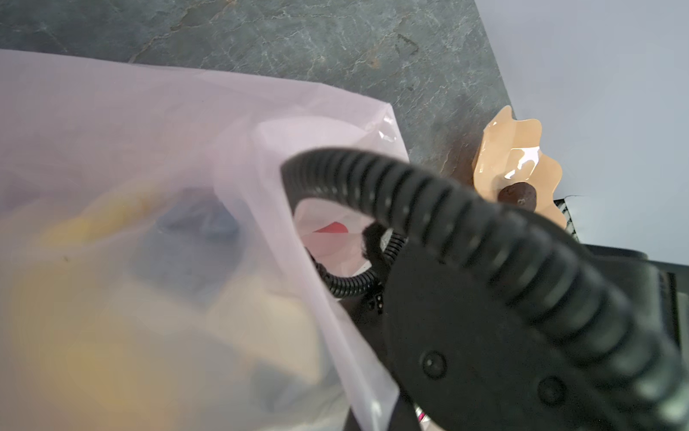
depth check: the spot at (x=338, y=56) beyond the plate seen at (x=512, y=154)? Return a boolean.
False

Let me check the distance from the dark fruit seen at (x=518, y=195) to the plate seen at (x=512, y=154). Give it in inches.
3.5 in.

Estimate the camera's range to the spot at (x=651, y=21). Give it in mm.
400 mm.

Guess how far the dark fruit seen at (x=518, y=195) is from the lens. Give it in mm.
451 mm.

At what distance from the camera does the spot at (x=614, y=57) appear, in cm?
44.7 cm.

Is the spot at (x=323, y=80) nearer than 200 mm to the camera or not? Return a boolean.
False

